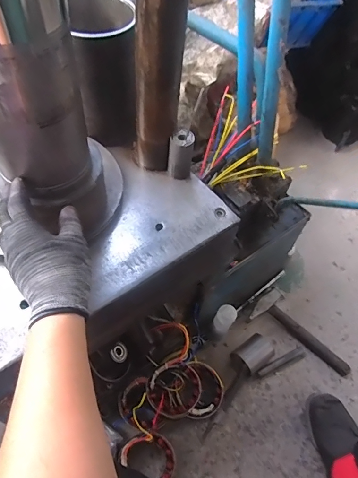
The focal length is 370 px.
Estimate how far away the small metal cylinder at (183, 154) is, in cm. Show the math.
Edges: (184, 129), (178, 179)
Actual size ≈ 8.2 cm
Apparent size = √((184 - 178)² + (179 - 129)²) = 50 px
Distance = focal length × actual size / apparent size = 370 × 8.2 / 50 = 60.7 cm
